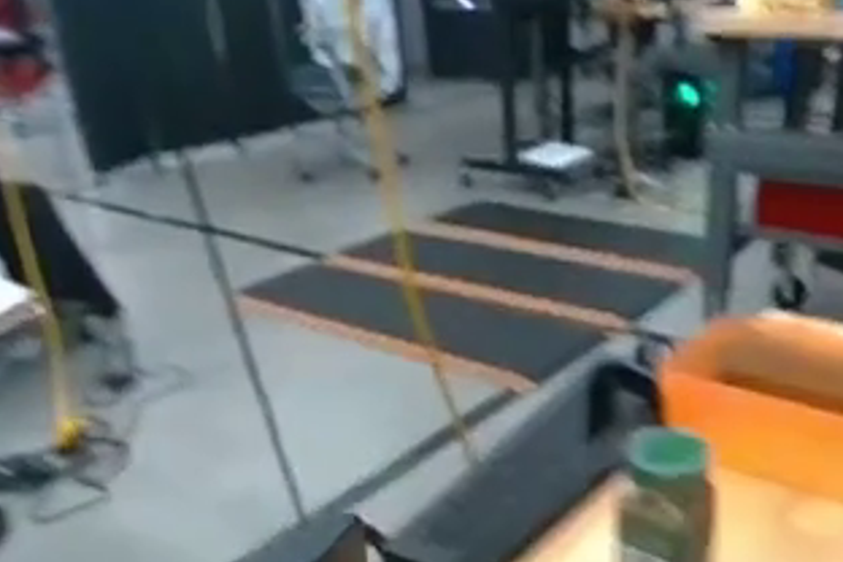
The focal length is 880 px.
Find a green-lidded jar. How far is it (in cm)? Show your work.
Pixel: (671, 498)
Edges: (619, 529), (710, 535)
Size in the image = √((710 - 619)² + (535 - 529)²) = 91 px
Real size ≈ 4.8 cm
Depth = focal length · real size / size in the image = 880 · 4.8 / 91 = 46.4 cm
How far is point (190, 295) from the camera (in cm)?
336.8
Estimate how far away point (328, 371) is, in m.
2.759
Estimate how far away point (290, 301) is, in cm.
328.6
